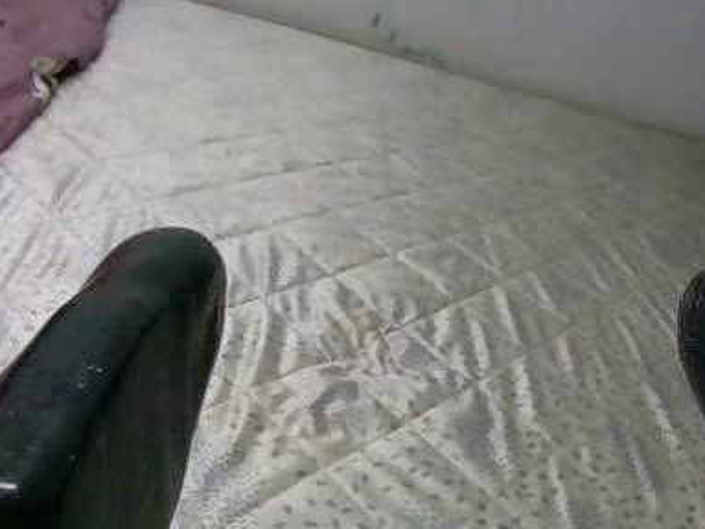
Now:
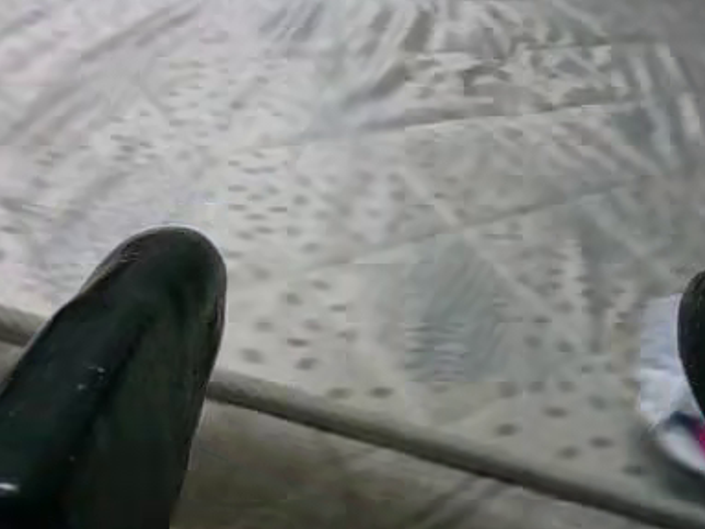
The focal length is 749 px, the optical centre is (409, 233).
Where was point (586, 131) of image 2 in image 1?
[428, 453]
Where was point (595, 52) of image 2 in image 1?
[437, 324]
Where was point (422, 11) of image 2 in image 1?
[274, 316]
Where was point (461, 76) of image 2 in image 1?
[312, 410]
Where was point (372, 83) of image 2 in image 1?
[229, 448]
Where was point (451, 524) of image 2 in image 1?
out of view
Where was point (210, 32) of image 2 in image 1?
hidden
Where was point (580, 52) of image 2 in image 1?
[424, 329]
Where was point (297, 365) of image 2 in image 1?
out of view
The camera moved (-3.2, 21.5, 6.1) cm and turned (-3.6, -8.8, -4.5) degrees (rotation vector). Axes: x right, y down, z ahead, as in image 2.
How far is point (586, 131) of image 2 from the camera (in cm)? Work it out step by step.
Same point in image 1: (428, 453)
Lens distortion: small
Without the rotation = (428, 453) rotated by (3.6, 8.8, 4.5) degrees = (528, 411)
Shift in y = 411 - 131 = 280 px
Pixels from centre = 411 - 233 = 178 px
Depth = (focal length * move down - pixels from centre * move ahead) / shift = (749 * 21.5 - 178 * 6.1) / 280 = (16103.5 - 1085.8) / 280 = 15017.7 / 280 = 53.6 cm
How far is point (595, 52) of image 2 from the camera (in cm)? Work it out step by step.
Same point in image 1: (437, 324)
Lens distortion: small
Without the rotation = (437, 324) rotated by (3.6, 8.8, 4.5) degrees = (548, 284)
Shift in y = 284 - 52 = 232 px
Pixels from centre = 284 - 233 = 51 px
Depth = (focal length * move down - pixels from centre * move ahead) / shift = (749 * 21.5 - 51 * 6.1) / 232 = (16103.5 - 311.1) / 232 = 15792.4 / 232 = 68.1 cm
